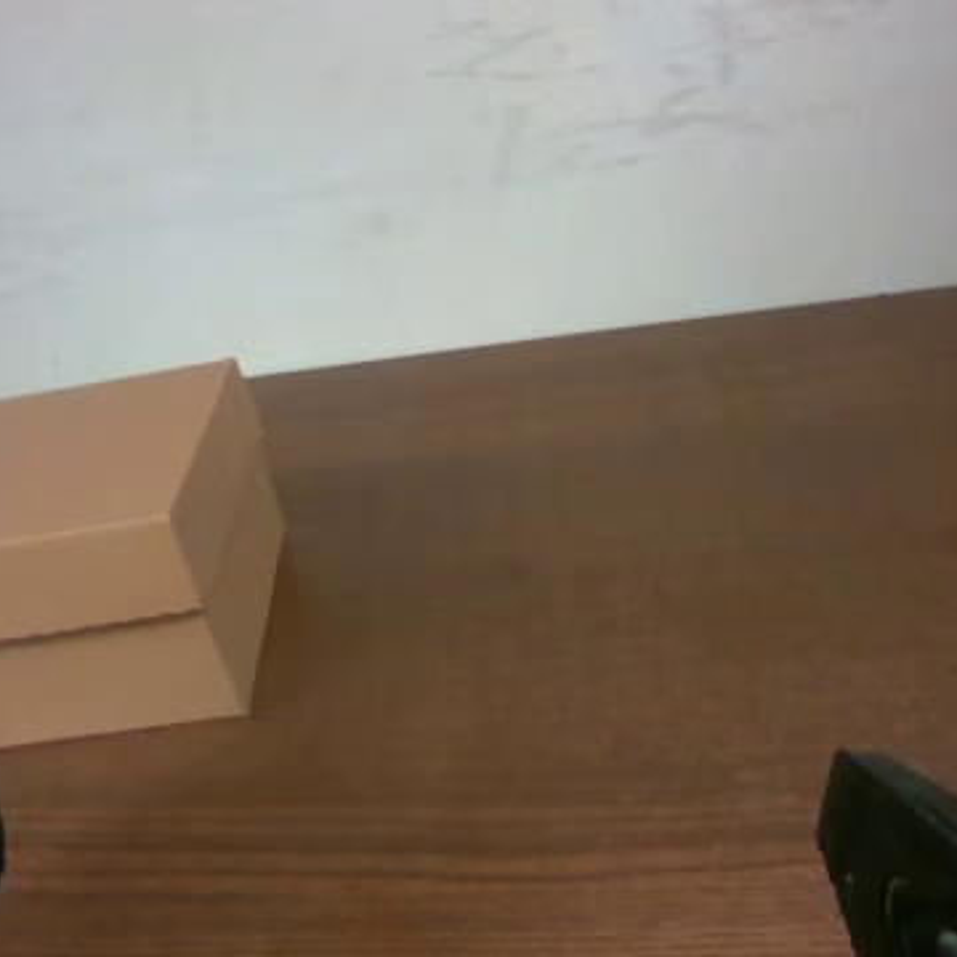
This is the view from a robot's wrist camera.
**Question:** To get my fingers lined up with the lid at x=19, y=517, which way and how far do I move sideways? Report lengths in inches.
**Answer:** About 5.7 in to the left, I think.

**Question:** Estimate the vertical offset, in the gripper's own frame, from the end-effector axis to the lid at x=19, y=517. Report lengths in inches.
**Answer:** Go 2.8 in down.

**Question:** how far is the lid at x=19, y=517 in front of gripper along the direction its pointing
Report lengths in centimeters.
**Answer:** Still 20.1 cm.

